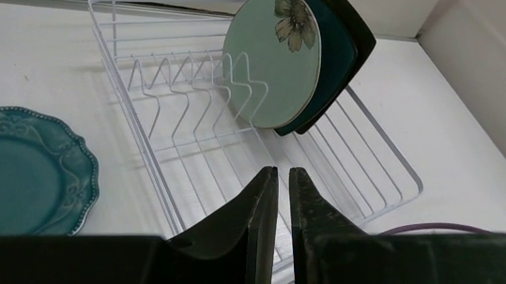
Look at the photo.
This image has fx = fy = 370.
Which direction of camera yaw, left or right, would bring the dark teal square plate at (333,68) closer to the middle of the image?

right

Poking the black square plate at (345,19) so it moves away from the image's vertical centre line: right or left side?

left

